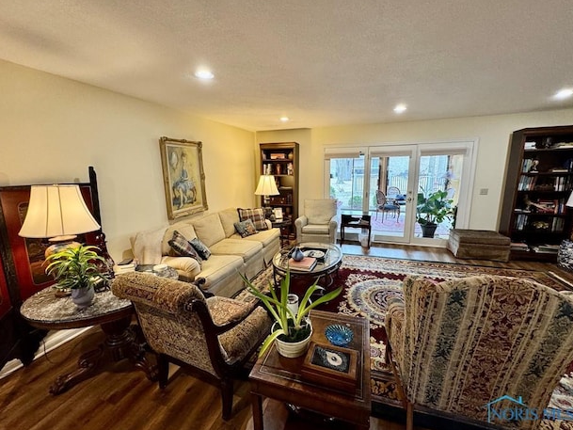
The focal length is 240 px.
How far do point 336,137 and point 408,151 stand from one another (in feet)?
4.63

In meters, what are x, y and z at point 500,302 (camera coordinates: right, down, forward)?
(0.89, 0.37, 1.00)

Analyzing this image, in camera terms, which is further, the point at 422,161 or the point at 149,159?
the point at 422,161

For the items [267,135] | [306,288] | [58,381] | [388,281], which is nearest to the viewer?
[58,381]

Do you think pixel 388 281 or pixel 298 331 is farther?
pixel 388 281

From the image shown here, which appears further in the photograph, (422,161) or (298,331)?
(422,161)

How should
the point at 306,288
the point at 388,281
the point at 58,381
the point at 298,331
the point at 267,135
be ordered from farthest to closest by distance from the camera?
the point at 267,135
the point at 388,281
the point at 306,288
the point at 58,381
the point at 298,331

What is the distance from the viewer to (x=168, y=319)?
140cm

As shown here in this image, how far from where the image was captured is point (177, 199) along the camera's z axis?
11.1 ft

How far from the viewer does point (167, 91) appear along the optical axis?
8.39 feet

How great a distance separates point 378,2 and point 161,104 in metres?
2.81

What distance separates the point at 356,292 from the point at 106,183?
3024 millimetres

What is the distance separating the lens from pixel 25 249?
188 cm

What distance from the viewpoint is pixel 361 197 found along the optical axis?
5.08 meters

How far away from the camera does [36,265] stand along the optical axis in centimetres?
195

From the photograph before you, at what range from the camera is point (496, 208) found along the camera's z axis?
4.29 meters

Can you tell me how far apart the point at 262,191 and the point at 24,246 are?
126 inches

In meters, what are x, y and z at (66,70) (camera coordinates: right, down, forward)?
(-1.80, -1.18, 1.96)

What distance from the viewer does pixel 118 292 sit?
1327 mm

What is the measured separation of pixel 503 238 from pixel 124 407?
5.15 meters

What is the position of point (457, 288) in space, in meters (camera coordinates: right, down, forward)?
(0.74, 0.32, 1.03)

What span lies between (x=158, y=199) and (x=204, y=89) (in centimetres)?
148

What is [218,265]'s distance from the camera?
270 cm
